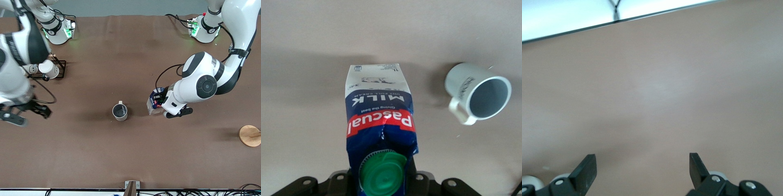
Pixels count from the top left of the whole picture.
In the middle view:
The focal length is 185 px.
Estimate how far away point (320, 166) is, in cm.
42.8
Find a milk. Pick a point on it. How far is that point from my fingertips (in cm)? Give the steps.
Where the fingertips would meet: at (385, 170), depth ≈ 16.4 cm
Milk: at (378, 122), depth ≈ 12.5 cm
Ahead = object depth - fingertip depth = 12.5 - 16.4 = -3.9 cm
Right of the fingertips ≈ -0.2 cm
Down from the fingertips ≈ -4.8 cm
Straight-line distance = √(ahead² + right² + down²) = √((-3.9)² + (-0.2)² + (-4.8)²) = 6.2 cm
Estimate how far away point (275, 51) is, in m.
0.30
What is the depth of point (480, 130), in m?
0.48
